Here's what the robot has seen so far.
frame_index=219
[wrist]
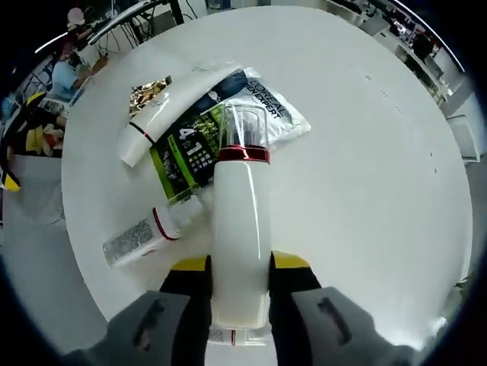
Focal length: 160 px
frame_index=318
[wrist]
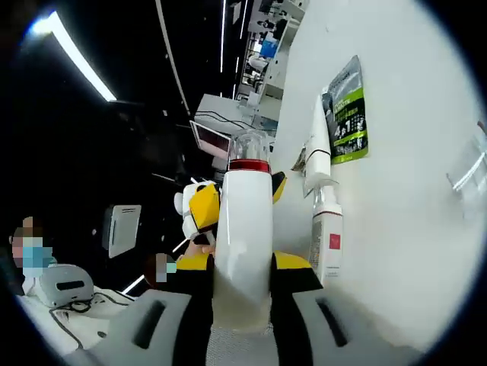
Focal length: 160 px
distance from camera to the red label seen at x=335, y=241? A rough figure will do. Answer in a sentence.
Its depth is about 13 cm.
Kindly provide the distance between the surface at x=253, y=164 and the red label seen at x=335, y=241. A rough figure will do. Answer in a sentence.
I get 11 cm.
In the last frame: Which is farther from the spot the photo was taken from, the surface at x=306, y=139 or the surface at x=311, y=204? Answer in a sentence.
I think the surface at x=306, y=139.
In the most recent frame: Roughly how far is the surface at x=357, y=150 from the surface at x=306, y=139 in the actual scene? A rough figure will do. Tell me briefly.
Looks like 18 cm.
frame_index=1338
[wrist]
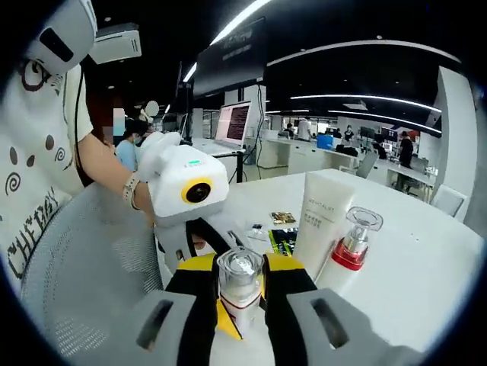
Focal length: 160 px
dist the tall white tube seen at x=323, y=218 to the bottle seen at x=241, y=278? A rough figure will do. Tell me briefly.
Close to 10 cm.
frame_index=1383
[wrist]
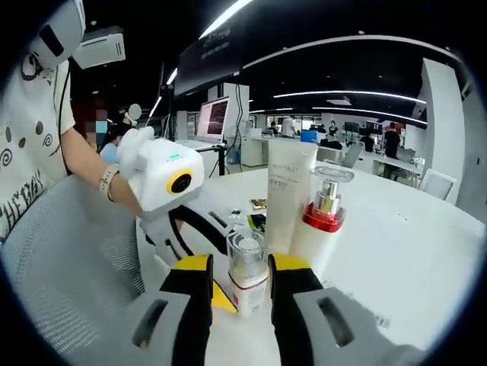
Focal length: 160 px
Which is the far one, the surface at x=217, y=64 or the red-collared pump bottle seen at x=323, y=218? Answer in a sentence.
I think the surface at x=217, y=64.
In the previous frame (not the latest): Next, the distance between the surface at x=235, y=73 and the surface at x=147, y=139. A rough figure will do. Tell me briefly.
About 66 cm, straight-line.
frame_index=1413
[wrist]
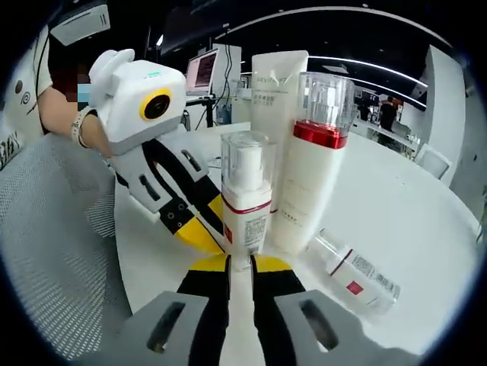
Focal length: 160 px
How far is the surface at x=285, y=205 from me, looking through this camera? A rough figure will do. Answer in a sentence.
It's 14 cm away.
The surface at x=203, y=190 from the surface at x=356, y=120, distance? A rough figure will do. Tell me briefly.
~243 cm
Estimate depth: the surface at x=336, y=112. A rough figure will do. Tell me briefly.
9 cm, roughly.
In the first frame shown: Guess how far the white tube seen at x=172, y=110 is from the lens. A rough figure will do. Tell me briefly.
14 cm.
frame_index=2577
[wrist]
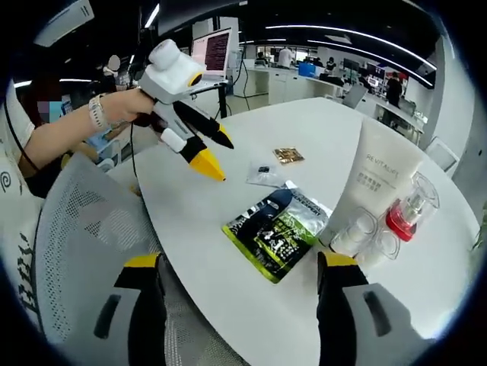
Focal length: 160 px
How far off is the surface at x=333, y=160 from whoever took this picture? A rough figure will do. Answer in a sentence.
That's 36 cm.
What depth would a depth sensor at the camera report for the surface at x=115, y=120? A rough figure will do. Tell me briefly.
17 cm.
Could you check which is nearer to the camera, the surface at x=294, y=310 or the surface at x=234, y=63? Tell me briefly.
the surface at x=294, y=310
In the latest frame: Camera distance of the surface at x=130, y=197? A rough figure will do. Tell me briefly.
Maybe 27 cm.
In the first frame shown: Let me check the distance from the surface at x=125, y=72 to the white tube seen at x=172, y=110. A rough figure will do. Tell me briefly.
Looks like 26 cm.
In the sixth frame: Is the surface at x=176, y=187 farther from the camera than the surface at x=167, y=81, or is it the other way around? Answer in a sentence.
The surface at x=176, y=187 is farther.
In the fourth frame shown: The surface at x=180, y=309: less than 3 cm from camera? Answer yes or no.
no
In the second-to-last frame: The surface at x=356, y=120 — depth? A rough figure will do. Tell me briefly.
About 170 cm from the camera.
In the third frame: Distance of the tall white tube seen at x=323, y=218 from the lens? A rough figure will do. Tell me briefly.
15 cm.
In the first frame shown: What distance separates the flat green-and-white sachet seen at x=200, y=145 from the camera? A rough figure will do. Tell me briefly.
15 cm, roughly.
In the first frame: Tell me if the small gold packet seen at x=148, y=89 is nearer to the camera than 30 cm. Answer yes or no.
yes
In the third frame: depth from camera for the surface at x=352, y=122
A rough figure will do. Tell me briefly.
Roughly 453 cm.
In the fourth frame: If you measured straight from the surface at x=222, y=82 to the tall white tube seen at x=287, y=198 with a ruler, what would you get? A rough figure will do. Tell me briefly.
66 cm or so.
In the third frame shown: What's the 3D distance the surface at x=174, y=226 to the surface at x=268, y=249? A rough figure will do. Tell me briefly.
Approximately 23 cm.
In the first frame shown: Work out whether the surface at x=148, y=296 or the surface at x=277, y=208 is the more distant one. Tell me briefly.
Probably the surface at x=277, y=208.
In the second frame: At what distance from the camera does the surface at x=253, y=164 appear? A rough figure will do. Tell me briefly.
Maybe 11 cm.
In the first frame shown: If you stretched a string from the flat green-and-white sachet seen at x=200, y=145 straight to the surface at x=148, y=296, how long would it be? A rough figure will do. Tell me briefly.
roughly 13 cm
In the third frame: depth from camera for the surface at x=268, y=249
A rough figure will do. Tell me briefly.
31 cm or so.
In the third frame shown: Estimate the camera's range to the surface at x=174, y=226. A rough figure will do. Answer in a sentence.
That's 14 cm.
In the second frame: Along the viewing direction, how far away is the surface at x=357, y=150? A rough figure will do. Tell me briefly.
Maybe 14 cm.
